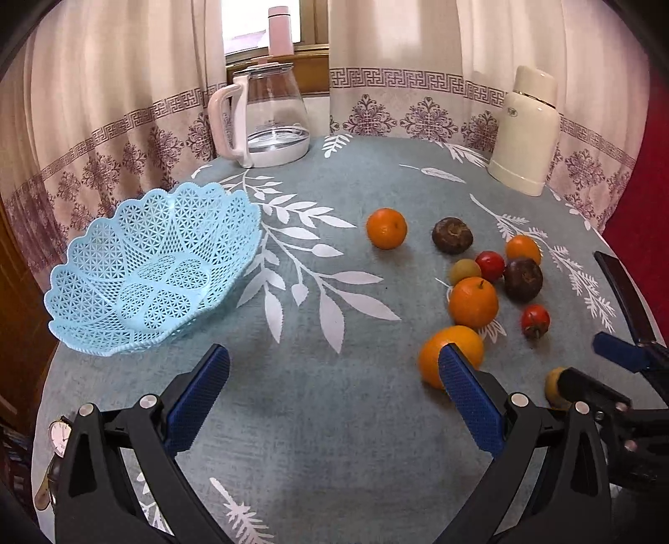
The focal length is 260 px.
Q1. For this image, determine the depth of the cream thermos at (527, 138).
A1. ~0.306 meters

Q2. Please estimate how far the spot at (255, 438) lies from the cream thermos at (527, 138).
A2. ~0.544 meters

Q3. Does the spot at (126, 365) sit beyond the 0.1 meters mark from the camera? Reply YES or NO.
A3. YES

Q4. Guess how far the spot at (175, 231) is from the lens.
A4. ~0.249 meters

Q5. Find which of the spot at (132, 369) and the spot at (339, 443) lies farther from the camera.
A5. the spot at (132, 369)

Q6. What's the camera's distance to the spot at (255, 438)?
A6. ~0.122 meters

